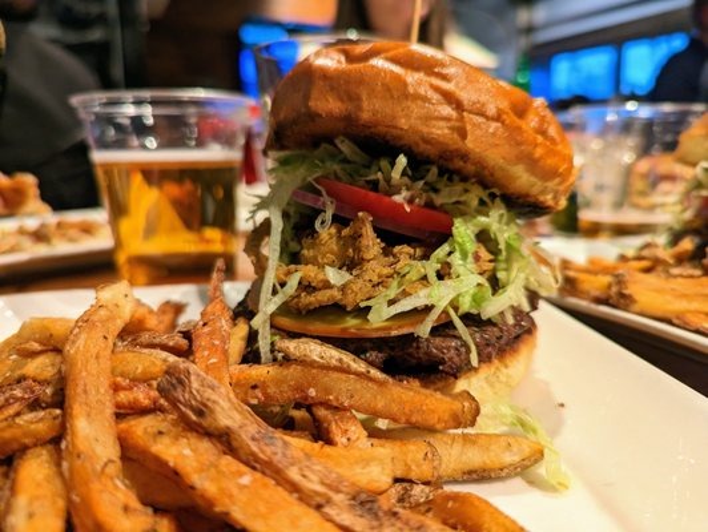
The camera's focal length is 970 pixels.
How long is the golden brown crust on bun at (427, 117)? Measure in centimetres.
approximately 11.0 centimetres

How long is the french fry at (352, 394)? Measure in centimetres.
approximately 7.9 centimetres

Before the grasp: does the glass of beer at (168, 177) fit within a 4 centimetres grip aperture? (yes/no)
no

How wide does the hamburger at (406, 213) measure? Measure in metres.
approximately 0.127 metres

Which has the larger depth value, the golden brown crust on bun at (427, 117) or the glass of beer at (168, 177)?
the glass of beer

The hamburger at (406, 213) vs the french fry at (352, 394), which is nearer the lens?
the french fry

